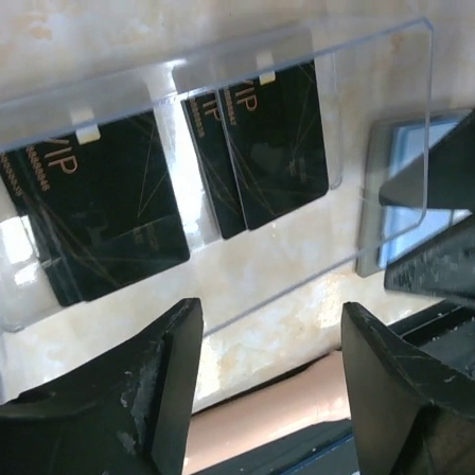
After a 0.05 m push forward along its pointing axis, is the end effector still shy of the thin black credit card located at (87,182)?
A) Yes
B) No
A)
The gripper must shift which way to line up with the thin black credit card located at (87,182), left or right?
A) right
B) left
B)
